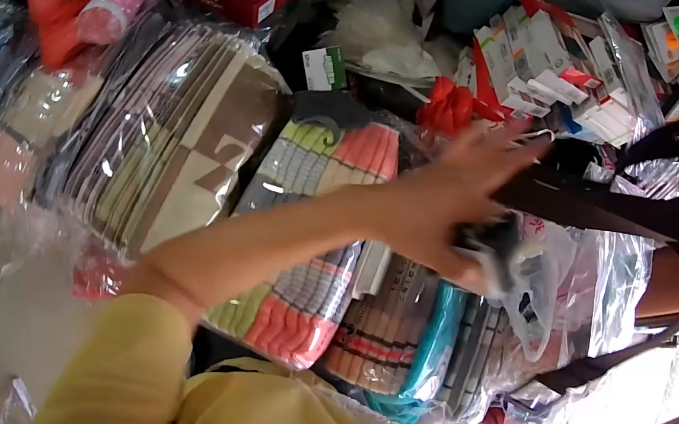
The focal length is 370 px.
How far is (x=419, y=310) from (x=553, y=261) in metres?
0.235

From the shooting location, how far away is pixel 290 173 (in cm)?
47.4

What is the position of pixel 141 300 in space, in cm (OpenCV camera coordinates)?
(-14.7, 7.0, 23.9)

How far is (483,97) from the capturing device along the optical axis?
0.655 metres

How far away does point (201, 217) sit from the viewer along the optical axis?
0.439 metres

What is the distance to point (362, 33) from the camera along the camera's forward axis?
733 mm

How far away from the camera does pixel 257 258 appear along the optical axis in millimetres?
297

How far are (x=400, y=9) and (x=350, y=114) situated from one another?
1.573 feet

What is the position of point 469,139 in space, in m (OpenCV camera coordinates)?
(0.111, -0.060, 0.291)

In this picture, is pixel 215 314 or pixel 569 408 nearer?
pixel 215 314

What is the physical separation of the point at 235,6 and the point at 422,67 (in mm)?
415

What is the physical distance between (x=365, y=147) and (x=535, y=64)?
1.170 ft

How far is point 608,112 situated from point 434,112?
1.173 feet

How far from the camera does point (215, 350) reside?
545 millimetres

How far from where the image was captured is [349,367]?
505 mm

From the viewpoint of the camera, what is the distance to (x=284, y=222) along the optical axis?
0.955ft

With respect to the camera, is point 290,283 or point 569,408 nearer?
point 290,283

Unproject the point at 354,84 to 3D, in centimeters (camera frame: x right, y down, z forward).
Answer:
(2.9, -24.2, 66.2)

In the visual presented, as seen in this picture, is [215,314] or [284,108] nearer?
[215,314]

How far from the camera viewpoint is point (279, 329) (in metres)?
0.415

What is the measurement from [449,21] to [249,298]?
76.9 cm
